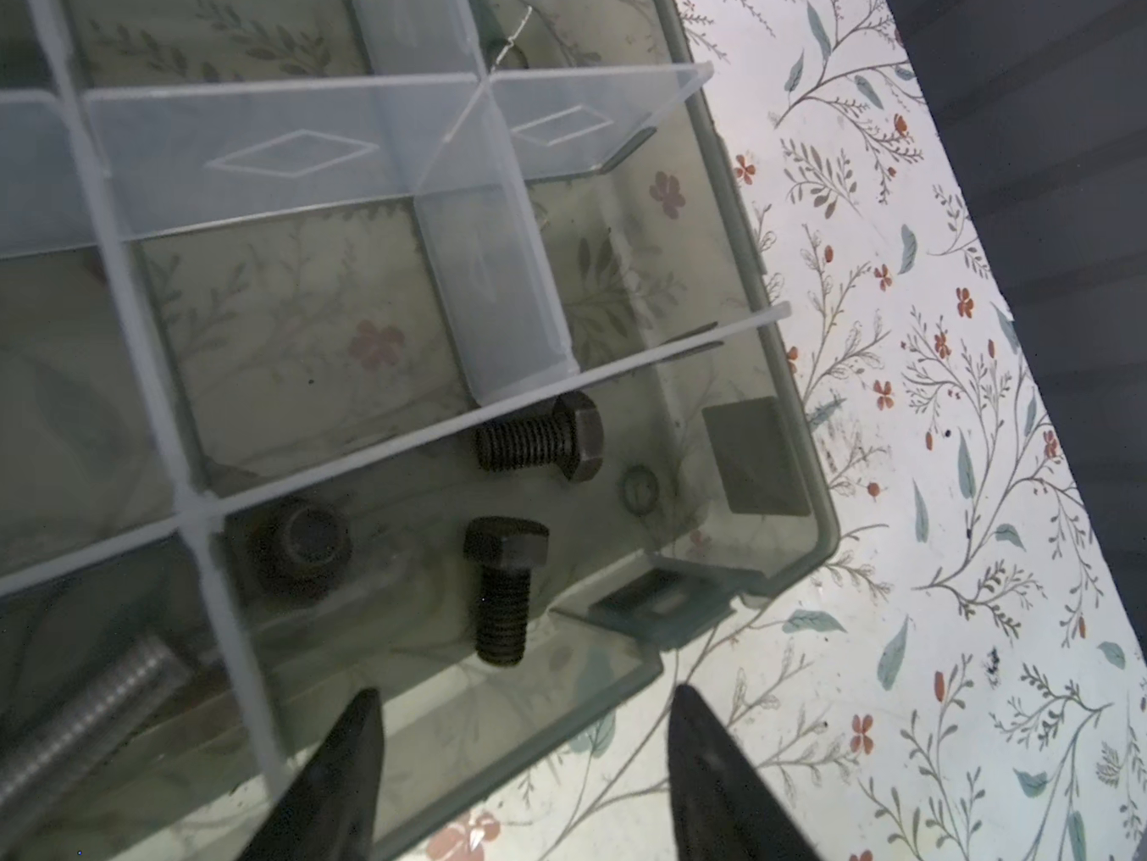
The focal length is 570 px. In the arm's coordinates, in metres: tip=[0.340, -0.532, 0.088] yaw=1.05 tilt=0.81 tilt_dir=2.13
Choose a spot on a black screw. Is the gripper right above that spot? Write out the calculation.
Black screw: at (560, 438)
Going straight down, the gripper lands at: (409, 654)
Offset right in the image ≈ 0.034 m
Offset up in the image ≈ 0.053 m
Image right, in the arm's axes = (cos(yaw), sin(yaw)) = (cos(1.05), sin(1.05)) = (0.498, 0.867)
Image up, in the arm's axes = (-sin(yaw), cos(yaw)) = (-0.867, 0.498)
Move = offset right * image right + offset up * image up = 0.034 * (0.498, 0.867) + 0.053 * (-0.867, 0.498) = (-0.029, 0.056) m
Target = tip + move = (0.340, -0.532) + (-0.029, 0.056) = (0.311, -0.476) m
Length of the move = sqrt((-0.029)^2 + 0.056^2) = 0.063 m
Lined up (within 0.02 m)? 0.063 >= 0.02, so no
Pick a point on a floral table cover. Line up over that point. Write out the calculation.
Floral table cover: at (933, 696)
Going straight down, the gripper lands at: (409, 654)
Offset right in the image ≈ 0.231 m
Offset up in the image ≈ -0.035 m
Image right, in the arm's axes = (cos(yaw), sin(yaw)) = (cos(1.05), sin(1.05)) = (0.498, 0.867)
Image up, in the arm's axes = (-sin(yaw), cos(yaw)) = (-0.867, 0.498)
Move = offset right * image right + offset up * image up = 0.231 * (0.498, 0.867) + (-0.035) * (-0.867, 0.498) = (0.145, 0.183) m
Target = tip + move = (0.340, -0.532) + (0.145, 0.183) = (0.485, -0.349) m
Length of the move = sqrt(0.145^2 + 0.183^2) = 0.233 m
Lined up already (within 0.02 m)? 0.233 >= 0.02, so no
